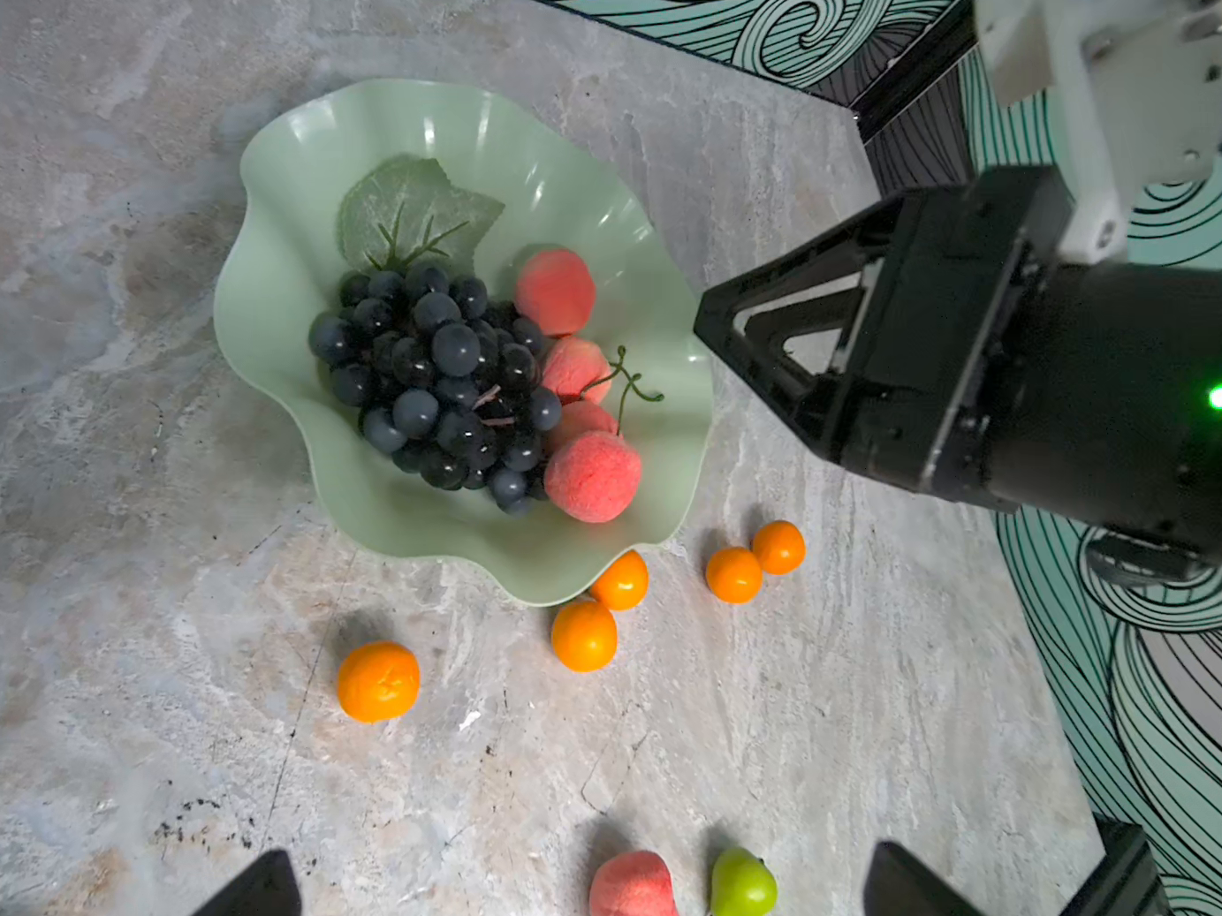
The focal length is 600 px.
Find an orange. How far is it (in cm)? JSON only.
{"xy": [382, 670], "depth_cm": 23.5}
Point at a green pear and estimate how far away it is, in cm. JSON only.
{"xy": [741, 881], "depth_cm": 30.3}
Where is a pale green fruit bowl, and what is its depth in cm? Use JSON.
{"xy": [565, 196], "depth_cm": 31.4}
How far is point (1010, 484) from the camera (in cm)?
14.9
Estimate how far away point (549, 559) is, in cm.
26.7
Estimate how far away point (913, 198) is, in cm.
14.0
